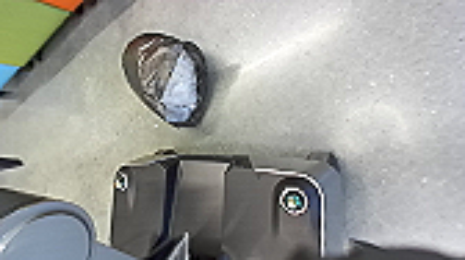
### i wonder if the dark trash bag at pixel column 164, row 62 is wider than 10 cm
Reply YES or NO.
YES

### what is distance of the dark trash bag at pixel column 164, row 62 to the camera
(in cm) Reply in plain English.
From the lens, the dark trash bag at pixel column 164, row 62 is about 78.5 cm away.

